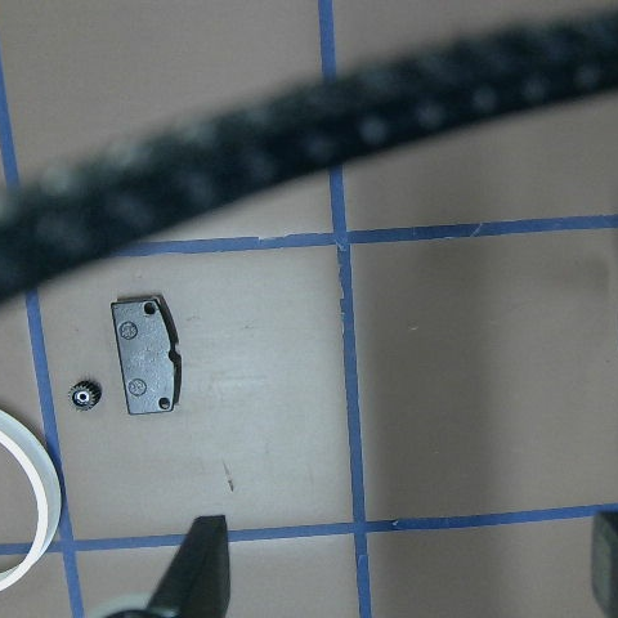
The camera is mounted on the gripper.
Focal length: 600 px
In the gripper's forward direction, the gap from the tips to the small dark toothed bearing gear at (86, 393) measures 29.7 centimetres.
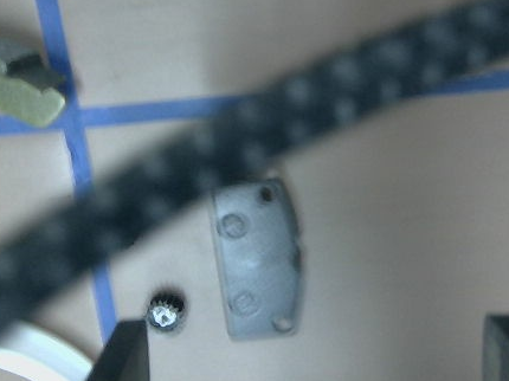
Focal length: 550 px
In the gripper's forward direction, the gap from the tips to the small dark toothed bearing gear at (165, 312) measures 12.5 centimetres.
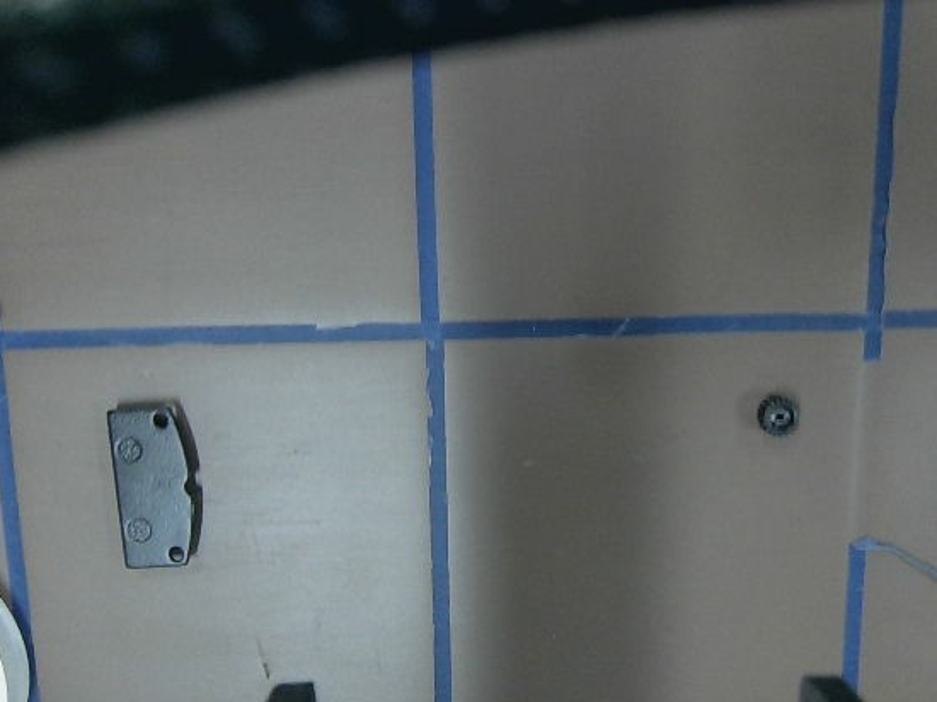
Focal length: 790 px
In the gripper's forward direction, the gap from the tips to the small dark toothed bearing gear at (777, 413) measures 28.4 centimetres.
